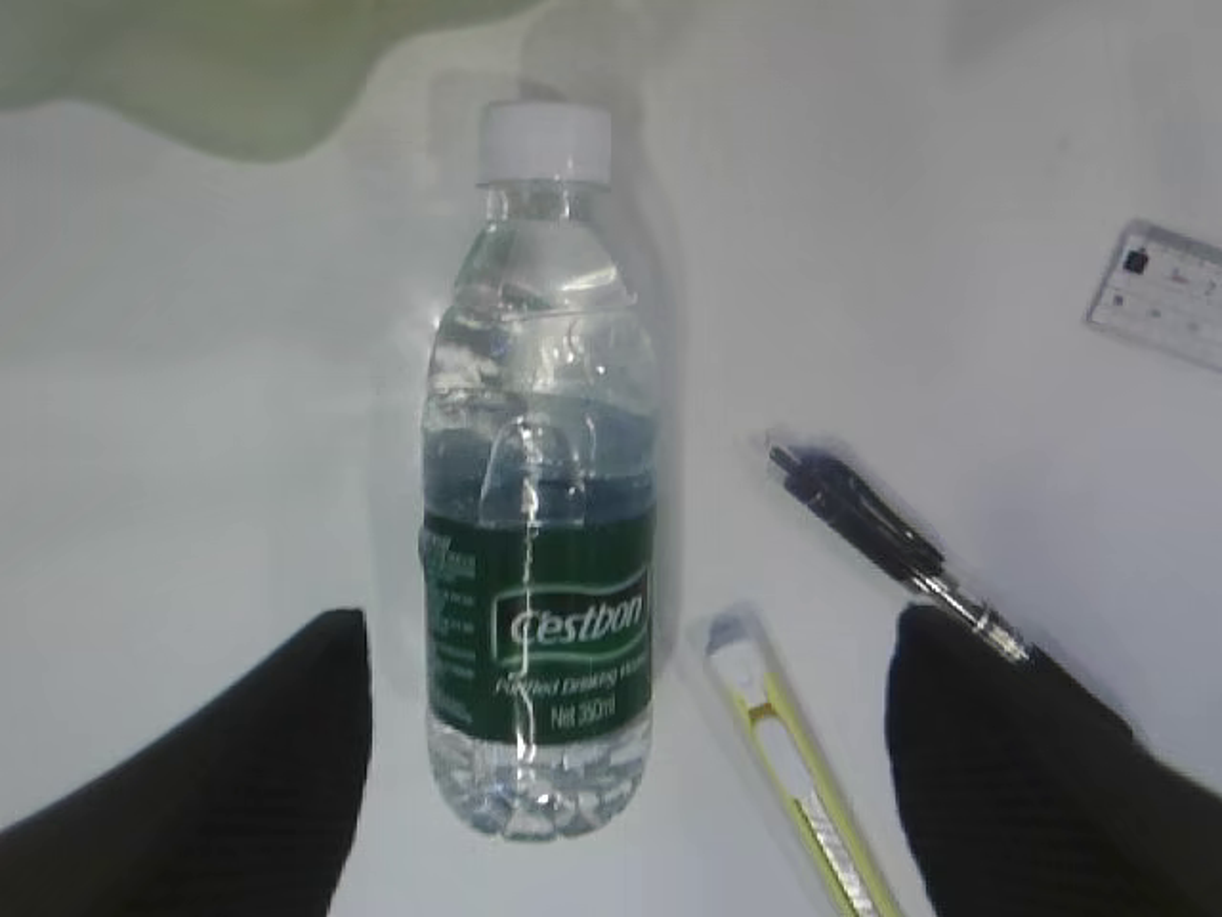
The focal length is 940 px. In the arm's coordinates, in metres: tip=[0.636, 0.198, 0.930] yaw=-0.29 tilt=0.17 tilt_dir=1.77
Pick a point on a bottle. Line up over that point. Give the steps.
Bottle: pixel (541, 405)
Going straight down, the gripper lands at: (662, 447)
Gap right in the picture ≈ -0.028 m
Gap up in the picture ≈ 0.015 m
Picture right, in the arm's axes = (cos(yaw), sin(yaw)) = (cos(-0.29), sin(-0.29)) = (0.958, -0.286)
Picture up, in the arm's axes = (-sin(yaw), cos(yaw)) = (0.286, 0.958)
Move = gap right · picture right + gap up · picture up = -0.028 · (0.958, -0.286) + 0.015 · (0.286, 0.958) = (-0.023, 0.022) m
Goal = tip + move = (0.636, 0.198) + (-0.023, 0.022) = (0.613, 0.220) m
Distance to move = √((-0.023)² + 0.022²) = 0.032 m
Lined up already (within 0.02 m)? 0.032 ≥ 0.02, so no
